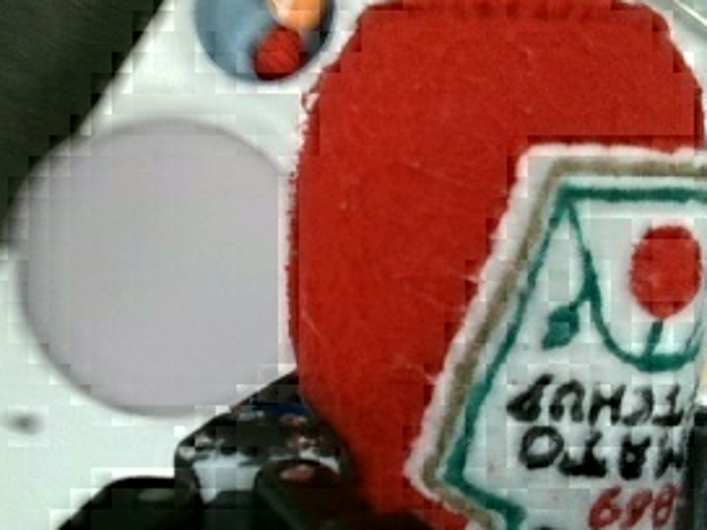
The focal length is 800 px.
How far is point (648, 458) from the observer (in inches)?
4.79

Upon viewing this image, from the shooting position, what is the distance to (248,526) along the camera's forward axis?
0.349ft

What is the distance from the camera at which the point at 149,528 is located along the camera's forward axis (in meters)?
0.095

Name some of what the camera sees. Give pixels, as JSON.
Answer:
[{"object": "ketchup", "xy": [466, 261]}]

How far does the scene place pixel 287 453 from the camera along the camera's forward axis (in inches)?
4.55

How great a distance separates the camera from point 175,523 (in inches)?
3.84

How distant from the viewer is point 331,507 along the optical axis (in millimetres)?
101

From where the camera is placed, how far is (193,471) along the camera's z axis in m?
0.112
